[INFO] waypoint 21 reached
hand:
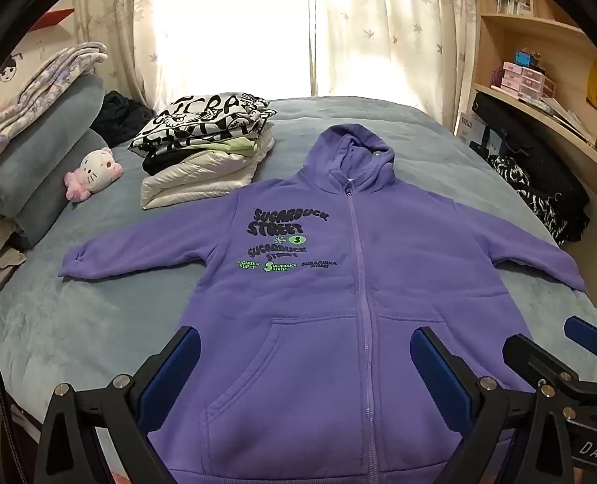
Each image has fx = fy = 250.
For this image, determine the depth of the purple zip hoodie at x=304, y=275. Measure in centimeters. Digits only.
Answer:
34.5
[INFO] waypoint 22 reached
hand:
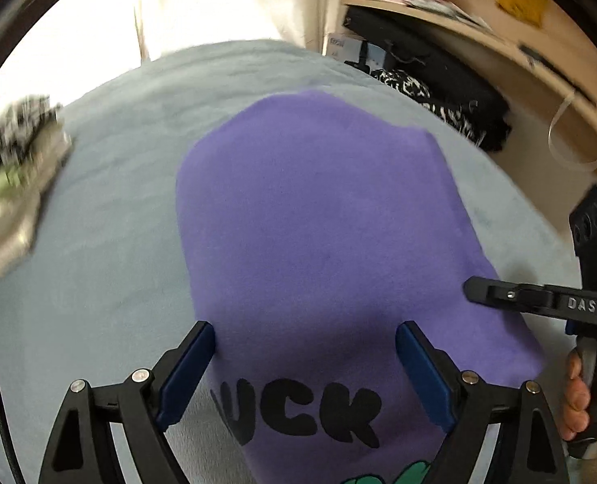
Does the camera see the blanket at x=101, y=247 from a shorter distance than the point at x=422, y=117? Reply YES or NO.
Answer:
YES
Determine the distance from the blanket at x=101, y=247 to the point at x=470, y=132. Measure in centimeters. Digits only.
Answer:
89.3
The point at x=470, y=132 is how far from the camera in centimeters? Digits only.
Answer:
58.8
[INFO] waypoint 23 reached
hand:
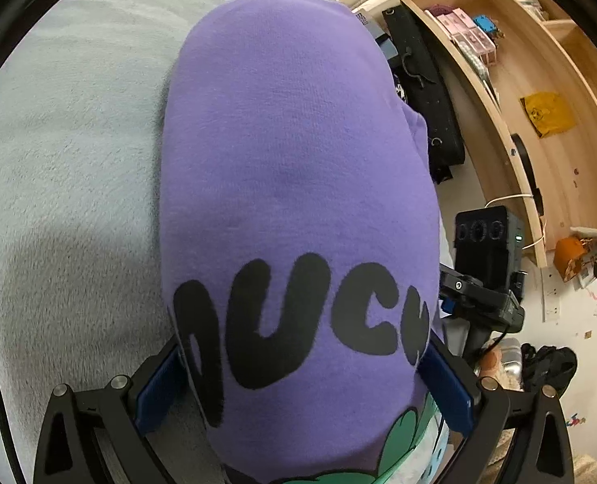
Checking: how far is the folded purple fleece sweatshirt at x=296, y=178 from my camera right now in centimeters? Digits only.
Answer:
8.0
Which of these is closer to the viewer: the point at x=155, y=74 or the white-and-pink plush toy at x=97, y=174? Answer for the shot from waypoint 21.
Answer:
white-and-pink plush toy at x=97, y=174
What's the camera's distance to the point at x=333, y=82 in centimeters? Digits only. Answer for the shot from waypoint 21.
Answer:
116.3
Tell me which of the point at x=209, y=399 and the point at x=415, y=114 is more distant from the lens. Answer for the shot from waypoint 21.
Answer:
point at x=415, y=114
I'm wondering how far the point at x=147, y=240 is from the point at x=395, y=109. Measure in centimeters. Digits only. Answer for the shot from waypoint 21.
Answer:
116.0
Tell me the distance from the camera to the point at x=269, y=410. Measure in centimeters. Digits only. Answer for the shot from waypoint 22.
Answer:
10.5
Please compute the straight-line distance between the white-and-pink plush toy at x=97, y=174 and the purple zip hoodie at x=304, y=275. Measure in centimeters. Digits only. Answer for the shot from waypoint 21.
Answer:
74.7
